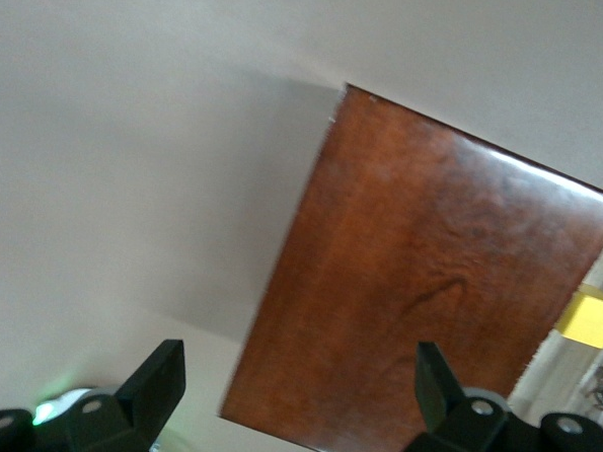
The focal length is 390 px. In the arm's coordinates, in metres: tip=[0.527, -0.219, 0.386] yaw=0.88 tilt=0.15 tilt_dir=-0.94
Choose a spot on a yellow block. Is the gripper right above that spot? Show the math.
Yellow block: pixel (590, 320)
Where the gripper would land: (319, 237)
Offset right in the image ≈ 0.269 m
Offset up in the image ≈ -0.103 m
Image right, in the arm's axes = (cos(yaw), sin(yaw)) = (cos(0.88), sin(0.88)) = (0.637, 0.771)
Image up, in the arm's axes = (-sin(yaw), cos(yaw)) = (-0.771, 0.637)
Move = offset right · image right + offset up · image up = 0.269 · (0.637, 0.771) + (-0.103) · (-0.771, 0.637) = (0.251, 0.142) m
New position = tip + move = (0.527, -0.219) + (0.251, 0.142) = (0.778, -0.077) m
Length of the move = √(0.251² + 0.142²) = 0.288 m
Lined up (within 0.02 m)? 0.288 ≥ 0.02, so no
